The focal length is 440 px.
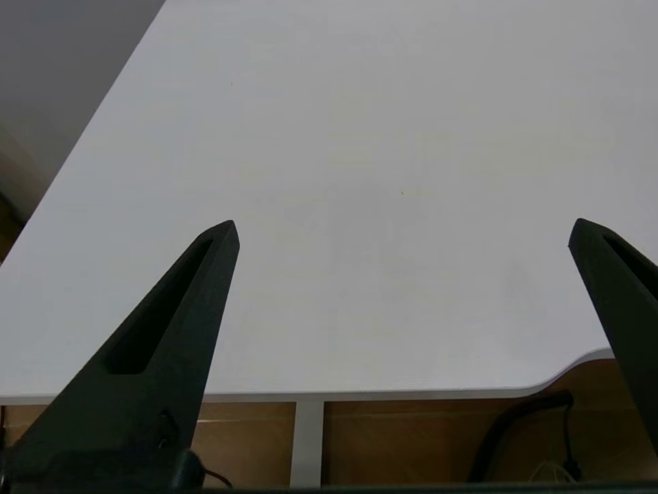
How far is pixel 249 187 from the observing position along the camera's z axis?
39.6 centimetres

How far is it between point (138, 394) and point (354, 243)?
27.7cm

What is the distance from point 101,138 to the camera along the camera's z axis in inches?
18.24

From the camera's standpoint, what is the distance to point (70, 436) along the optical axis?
0.067 meters

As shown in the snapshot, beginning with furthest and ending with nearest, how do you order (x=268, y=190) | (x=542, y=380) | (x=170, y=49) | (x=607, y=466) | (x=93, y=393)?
(x=607, y=466)
(x=170, y=49)
(x=268, y=190)
(x=542, y=380)
(x=93, y=393)

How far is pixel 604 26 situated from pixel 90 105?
2.783 feet

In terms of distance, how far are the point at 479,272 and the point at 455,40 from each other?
0.320 m

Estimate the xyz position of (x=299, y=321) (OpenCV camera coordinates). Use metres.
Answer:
(-0.019, 0.052, 0.311)

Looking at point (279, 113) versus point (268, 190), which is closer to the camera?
point (268, 190)

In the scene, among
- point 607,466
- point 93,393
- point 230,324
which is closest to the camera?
point 93,393

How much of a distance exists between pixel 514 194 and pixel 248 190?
0.226 metres

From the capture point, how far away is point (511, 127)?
1.316ft

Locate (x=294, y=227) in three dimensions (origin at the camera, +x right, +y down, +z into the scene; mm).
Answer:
(-27, -16, 362)

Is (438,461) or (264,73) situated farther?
(438,461)

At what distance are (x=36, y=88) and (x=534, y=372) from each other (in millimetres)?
945

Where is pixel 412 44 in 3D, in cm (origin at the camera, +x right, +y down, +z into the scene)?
(9.8, -23.4, 50.5)

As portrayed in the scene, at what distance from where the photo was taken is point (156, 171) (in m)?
0.423

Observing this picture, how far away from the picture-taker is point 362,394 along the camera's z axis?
10.94 inches

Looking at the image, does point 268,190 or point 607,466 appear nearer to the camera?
point 268,190

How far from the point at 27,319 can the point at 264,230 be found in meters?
0.180

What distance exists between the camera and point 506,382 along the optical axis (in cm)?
26.3

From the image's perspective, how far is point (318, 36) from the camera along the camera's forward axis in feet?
1.767

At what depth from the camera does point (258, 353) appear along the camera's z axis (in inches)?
11.80
